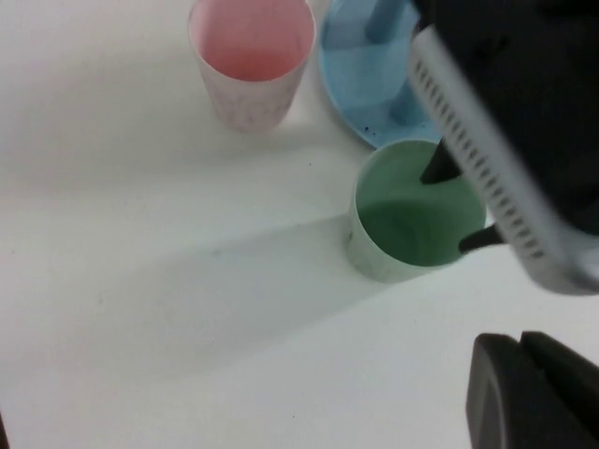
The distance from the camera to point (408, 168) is 356 mm.
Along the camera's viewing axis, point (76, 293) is 378 mm out.
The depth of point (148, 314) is 377 mm.
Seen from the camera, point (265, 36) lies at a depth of 393 mm.
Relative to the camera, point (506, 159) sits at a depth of 127 mm.
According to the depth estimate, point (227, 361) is 371 mm from the camera.
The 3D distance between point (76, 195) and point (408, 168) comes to 230 mm.
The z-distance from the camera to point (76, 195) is 399 mm.
